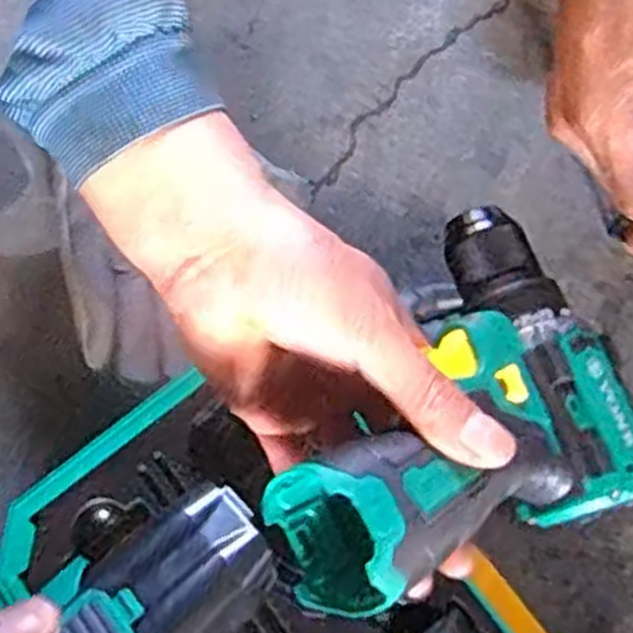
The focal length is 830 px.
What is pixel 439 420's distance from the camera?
31.8cm

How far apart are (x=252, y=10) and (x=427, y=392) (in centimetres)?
39.0

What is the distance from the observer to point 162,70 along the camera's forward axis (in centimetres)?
31.3

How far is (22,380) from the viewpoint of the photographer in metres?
0.54

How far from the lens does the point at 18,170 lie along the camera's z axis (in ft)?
1.70

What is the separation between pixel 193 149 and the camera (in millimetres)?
310

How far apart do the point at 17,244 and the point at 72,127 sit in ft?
0.76

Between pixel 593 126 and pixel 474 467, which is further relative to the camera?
pixel 593 126

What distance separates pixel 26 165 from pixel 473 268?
0.962 ft

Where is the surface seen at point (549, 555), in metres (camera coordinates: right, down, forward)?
(0.142, 0.142, 0.565)

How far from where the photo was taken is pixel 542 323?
37.6 centimetres

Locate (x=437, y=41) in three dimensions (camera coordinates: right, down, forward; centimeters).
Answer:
(9.2, -21.0, 61.3)

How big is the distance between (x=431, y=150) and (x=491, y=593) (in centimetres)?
28.4

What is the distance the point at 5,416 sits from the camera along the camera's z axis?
53.5cm

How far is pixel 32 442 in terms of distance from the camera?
1.742 feet

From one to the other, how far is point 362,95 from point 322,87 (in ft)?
0.10

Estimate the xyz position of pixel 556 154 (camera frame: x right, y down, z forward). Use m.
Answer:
(0.172, -0.119, 0.601)

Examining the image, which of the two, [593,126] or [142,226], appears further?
[593,126]

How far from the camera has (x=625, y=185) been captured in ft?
1.20

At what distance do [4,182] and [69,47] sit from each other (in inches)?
9.53
